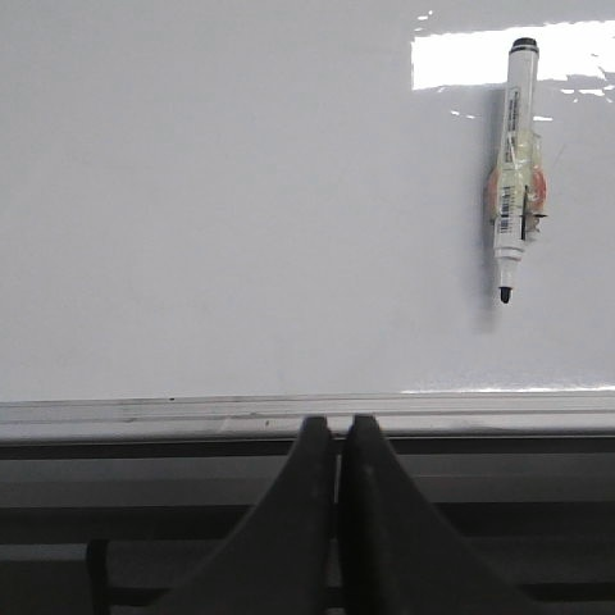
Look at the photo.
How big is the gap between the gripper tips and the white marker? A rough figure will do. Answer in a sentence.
The Euclidean distance from the gripper fingertips to the white marker is 0.23 m.
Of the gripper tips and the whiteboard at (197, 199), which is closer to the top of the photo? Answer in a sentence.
The whiteboard at (197, 199) is closer to the top edge than the gripper tips.
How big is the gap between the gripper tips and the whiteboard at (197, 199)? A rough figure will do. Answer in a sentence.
The Euclidean distance from the gripper fingertips to the whiteboard is 0.25 m.
